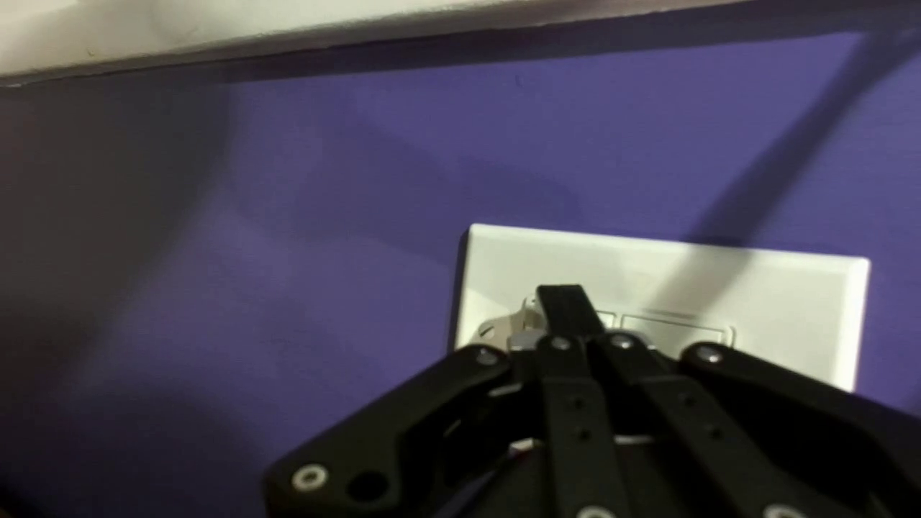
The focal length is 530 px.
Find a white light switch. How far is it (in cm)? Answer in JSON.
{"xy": [663, 283], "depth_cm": 16.7}
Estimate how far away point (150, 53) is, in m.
0.286
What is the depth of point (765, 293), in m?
0.152
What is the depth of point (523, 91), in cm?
19.5
